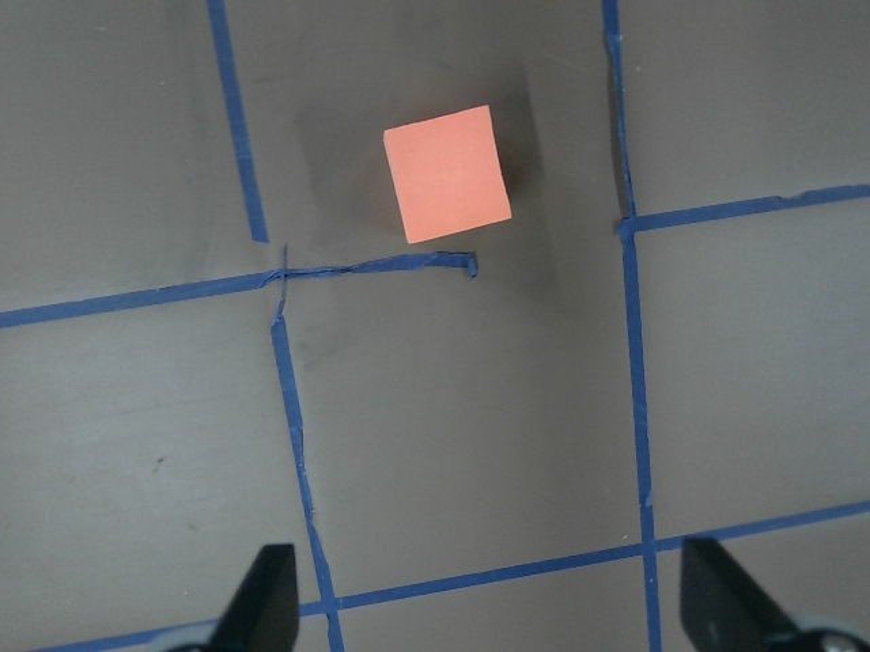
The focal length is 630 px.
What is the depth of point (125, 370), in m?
0.410
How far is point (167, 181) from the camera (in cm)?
38.8
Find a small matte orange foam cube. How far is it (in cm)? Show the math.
Pixel: (449, 182)
Endpoints: (435, 118), (461, 229)
Size in the image = √((461 − 435)² + (229 − 118)²) = 114 px
Actual size ≈ 6.1 cm
Depth = focal length × actual size ÷ size in the image = 630 × 6.1 ÷ 114 = 33.7 cm
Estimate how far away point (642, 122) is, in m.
0.405
